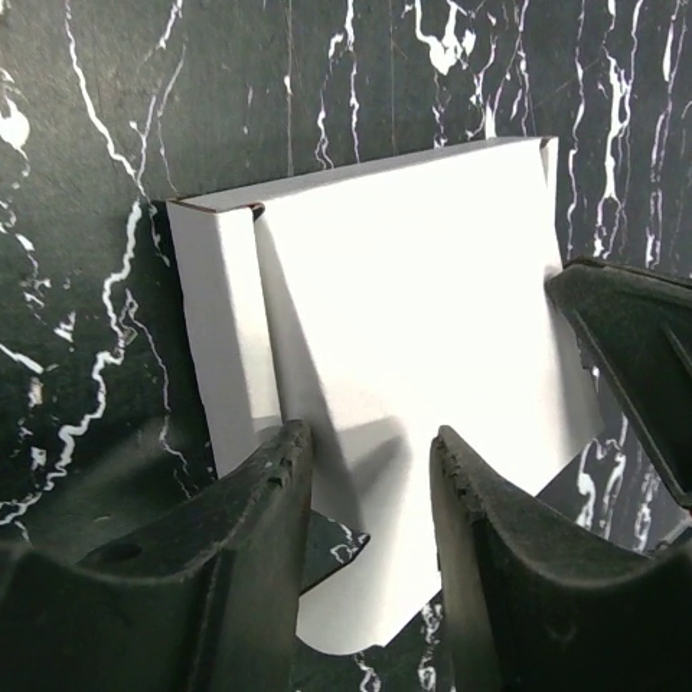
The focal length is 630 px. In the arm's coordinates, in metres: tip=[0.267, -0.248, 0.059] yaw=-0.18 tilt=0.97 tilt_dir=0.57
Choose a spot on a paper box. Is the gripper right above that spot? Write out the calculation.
Paper box: pixel (397, 332)
Spot straight below the gripper: (367, 426)
Offset right in the image ≈ 0.015 m
Offset up in the image ≈ 0.020 m
Image right, in the arm's axes = (cos(yaw), sin(yaw)) = (cos(-0.18), sin(-0.18)) = (0.984, -0.179)
Image up, in the arm's axes = (-sin(yaw), cos(yaw)) = (0.179, 0.984)
Move = offset right · image right + offset up · image up = 0.015 · (0.984, -0.179) + 0.020 · (0.179, 0.984) = (0.018, 0.017) m
New position = tip + move = (0.267, -0.248) + (0.018, 0.017) = (0.285, -0.231) m
Distance to move = √(0.018² + 0.017²) = 0.025 m
Lined up (within 0.02 m)? 0.025 ≥ 0.02, so no
